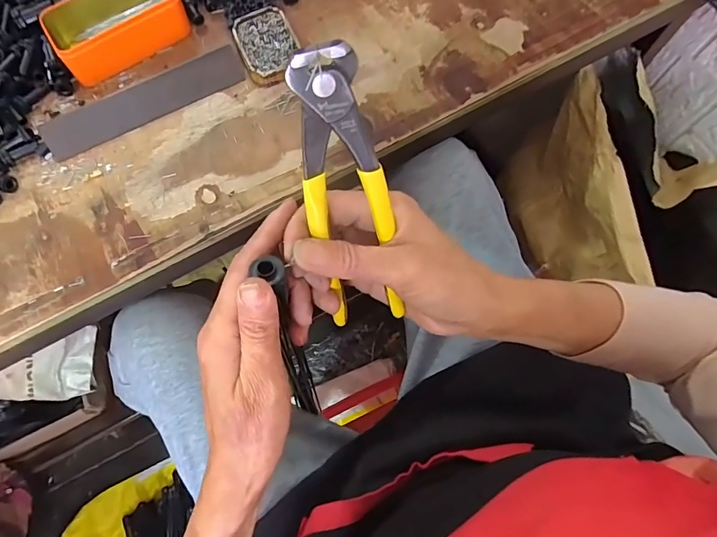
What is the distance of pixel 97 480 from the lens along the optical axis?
0.975 meters

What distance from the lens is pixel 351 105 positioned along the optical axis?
19.8 cm

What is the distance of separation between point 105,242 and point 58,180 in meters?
0.096

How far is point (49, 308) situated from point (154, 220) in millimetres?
128

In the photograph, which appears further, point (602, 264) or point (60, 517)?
point (60, 517)

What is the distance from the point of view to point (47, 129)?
42.1 cm

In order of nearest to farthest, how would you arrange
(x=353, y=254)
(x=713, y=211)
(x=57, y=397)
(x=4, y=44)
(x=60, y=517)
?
(x=353, y=254), (x=4, y=44), (x=713, y=211), (x=57, y=397), (x=60, y=517)

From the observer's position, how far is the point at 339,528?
1.294 feet

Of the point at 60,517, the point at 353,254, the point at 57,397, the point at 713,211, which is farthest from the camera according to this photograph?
the point at 60,517

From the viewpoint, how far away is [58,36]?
453mm

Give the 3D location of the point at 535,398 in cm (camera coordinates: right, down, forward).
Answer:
(17.7, 13.2, 46.1)

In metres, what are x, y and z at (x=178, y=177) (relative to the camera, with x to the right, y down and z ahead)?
(-0.186, -0.093, 0.429)

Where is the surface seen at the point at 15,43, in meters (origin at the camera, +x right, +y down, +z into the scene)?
(-0.379, -0.249, 0.442)

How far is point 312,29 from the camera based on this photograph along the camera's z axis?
0.488m

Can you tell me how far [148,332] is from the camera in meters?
0.423

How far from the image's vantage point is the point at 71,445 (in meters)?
0.852

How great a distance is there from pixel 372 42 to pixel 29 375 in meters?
0.818

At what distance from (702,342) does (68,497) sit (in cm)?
120.7

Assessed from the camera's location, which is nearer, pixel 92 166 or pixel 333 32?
pixel 92 166

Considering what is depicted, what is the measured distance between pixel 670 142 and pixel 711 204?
13.6cm

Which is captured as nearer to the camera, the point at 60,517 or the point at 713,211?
the point at 713,211

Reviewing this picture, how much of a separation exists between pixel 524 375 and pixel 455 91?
302 millimetres

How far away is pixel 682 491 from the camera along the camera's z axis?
217mm
